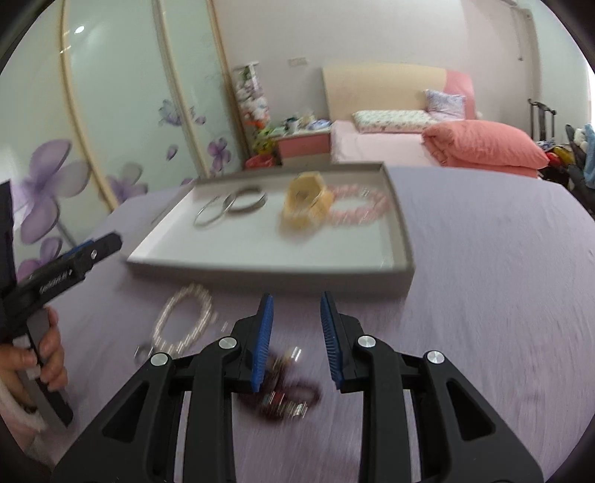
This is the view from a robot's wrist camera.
Estimate the distance from the camera to the spot at (266, 115).
(a) 3.8 m (b) 1.9 m (c) 0.9 m (d) 0.5 m

b

I'm trying to figure out if the spot at (268, 213) or the spot at (375, 87) is closer to the camera. Which?
(a) the spot at (268, 213) (b) the spot at (375, 87)

a

What's the camera depth reading for the spot at (263, 131)?
(a) 4.1 m (b) 1.9 m

b

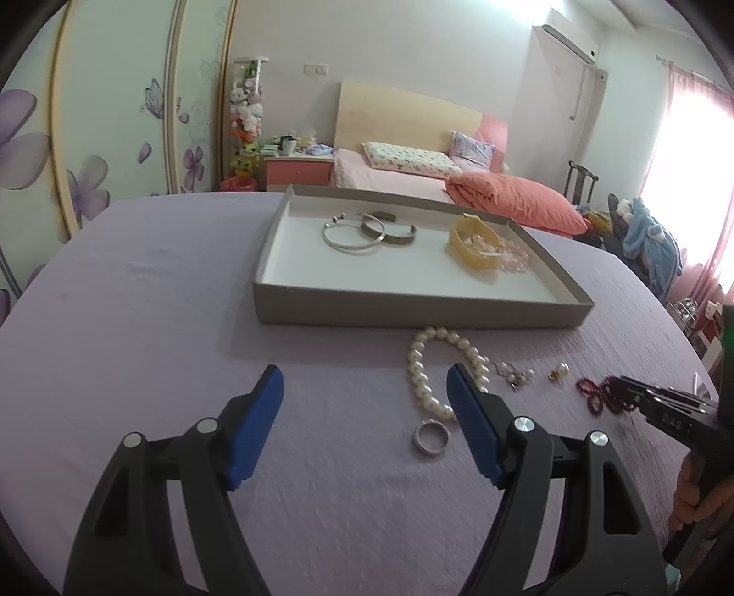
Estimate the distance from the camera to the spot at (529, 223).
(a) 1.2 m (b) 0.6 m

a

I'm trying to figure out if the spot at (366, 153) or the spot at (396, 295) is closer to the camera. Which?
(a) the spot at (396, 295) (b) the spot at (366, 153)

a

What's the camera depth reading for the spot at (497, 319)?
(a) 0.1 m (b) 0.4 m (c) 0.2 m

c

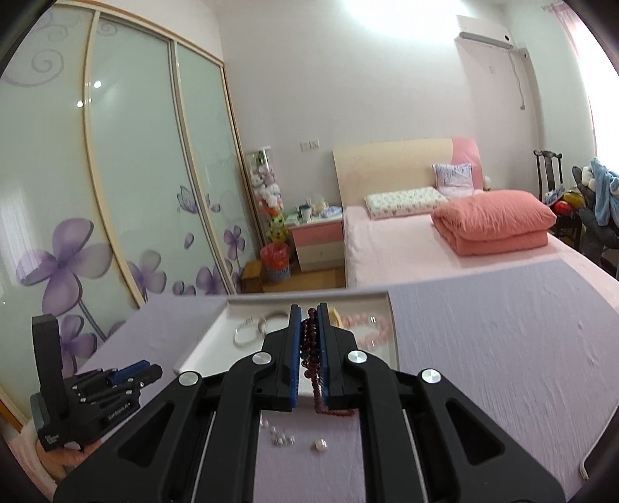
Estimate the distance from the camera to the spot at (412, 252).
(a) 0.8 m (b) 1.2 m

b

What's the camera depth reading for the spot at (334, 214)?
(a) 2.9 m (b) 1.5 m (c) 2.1 m

c

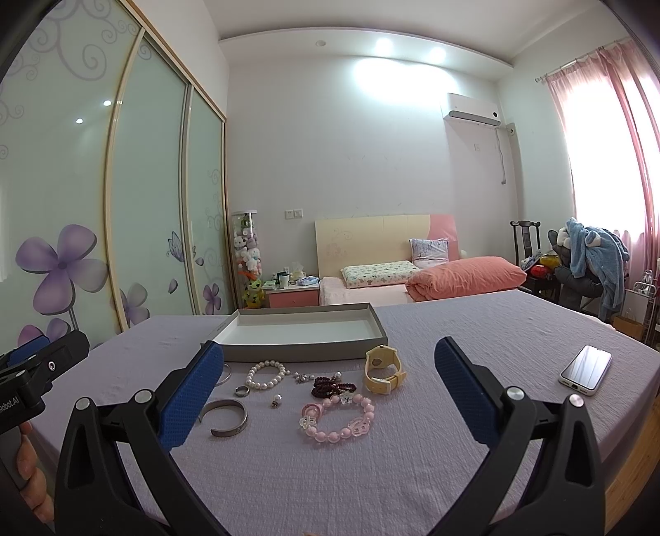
Estimate the distance from the camera to the spot at (385, 210).
(a) 1.8 m (b) 2.5 m (c) 3.6 m

b

What's the camera depth reading for the spot at (534, 205)?
(a) 2.3 m (b) 3.4 m

a

